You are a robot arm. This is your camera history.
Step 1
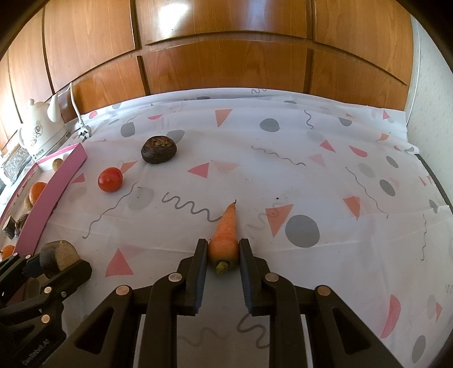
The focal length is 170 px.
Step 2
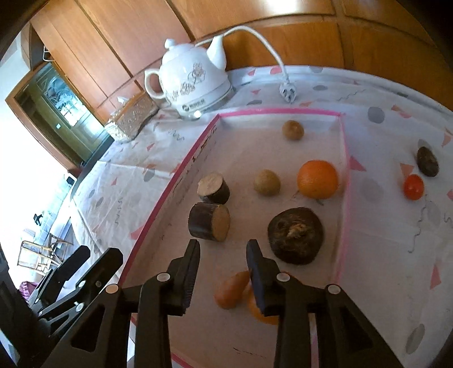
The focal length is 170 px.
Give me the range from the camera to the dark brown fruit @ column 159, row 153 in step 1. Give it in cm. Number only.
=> 19.2
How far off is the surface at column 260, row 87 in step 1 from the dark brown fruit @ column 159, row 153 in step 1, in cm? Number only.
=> 29.6
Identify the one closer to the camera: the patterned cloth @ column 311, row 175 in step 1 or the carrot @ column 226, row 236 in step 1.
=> carrot
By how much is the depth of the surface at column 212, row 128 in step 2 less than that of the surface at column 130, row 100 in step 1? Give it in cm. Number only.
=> 10.6
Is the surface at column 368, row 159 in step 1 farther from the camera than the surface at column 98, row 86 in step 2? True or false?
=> False
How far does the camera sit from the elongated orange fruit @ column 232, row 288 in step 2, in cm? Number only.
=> 12.2
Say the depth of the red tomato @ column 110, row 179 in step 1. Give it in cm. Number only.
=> 16.0
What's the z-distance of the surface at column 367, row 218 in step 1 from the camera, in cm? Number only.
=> 13.0
